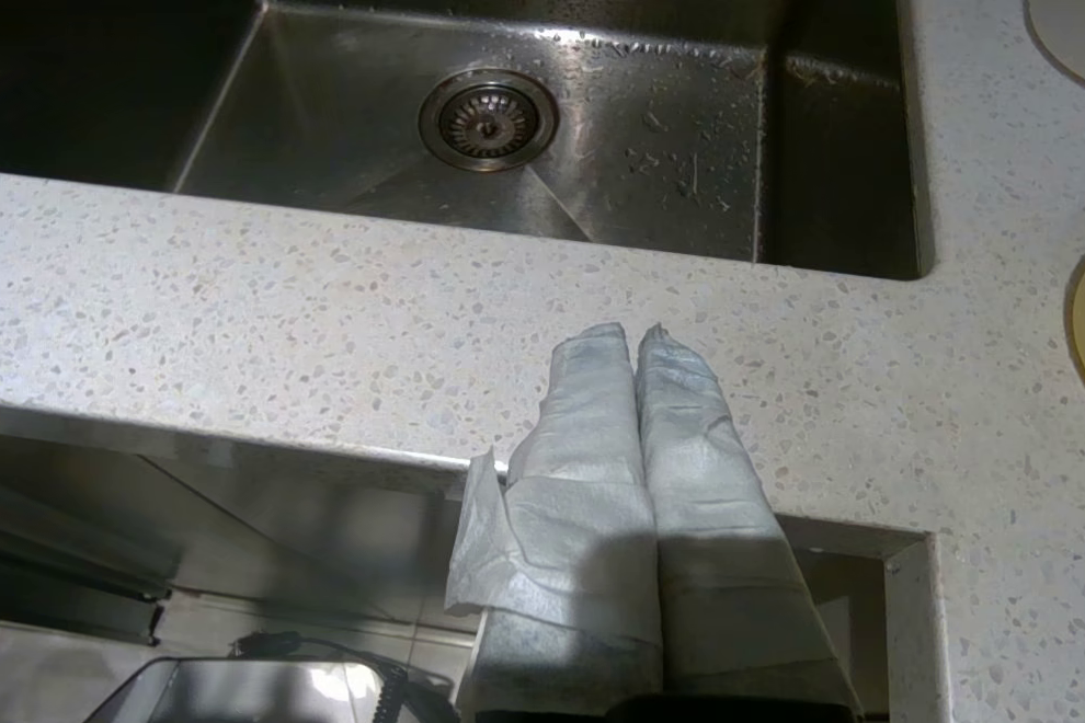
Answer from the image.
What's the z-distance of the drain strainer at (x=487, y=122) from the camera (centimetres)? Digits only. 64
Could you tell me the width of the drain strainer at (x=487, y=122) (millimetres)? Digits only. 122
